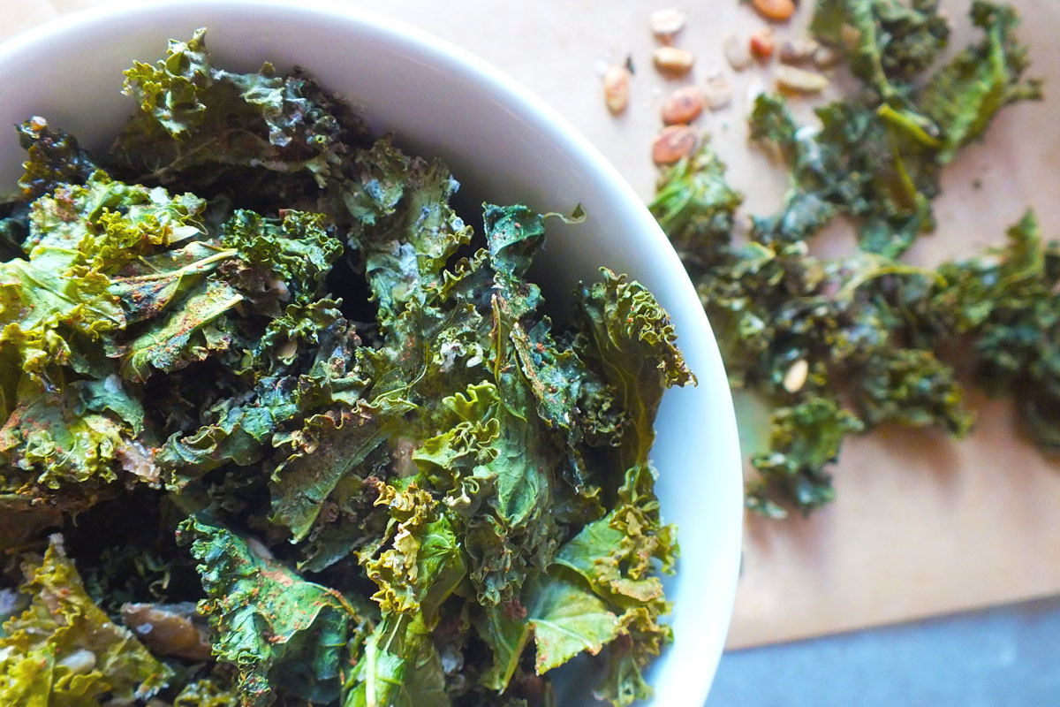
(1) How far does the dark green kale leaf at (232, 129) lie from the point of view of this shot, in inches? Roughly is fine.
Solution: Roughly 10 in
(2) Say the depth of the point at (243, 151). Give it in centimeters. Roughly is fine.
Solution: Roughly 27 cm
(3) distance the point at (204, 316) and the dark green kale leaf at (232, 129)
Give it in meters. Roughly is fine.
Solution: Roughly 0.05 m
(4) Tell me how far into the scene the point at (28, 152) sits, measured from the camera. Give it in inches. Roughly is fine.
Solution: Roughly 10 in
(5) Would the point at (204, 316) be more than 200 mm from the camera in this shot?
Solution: Yes
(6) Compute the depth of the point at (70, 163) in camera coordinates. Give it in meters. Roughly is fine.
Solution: Roughly 0.26 m
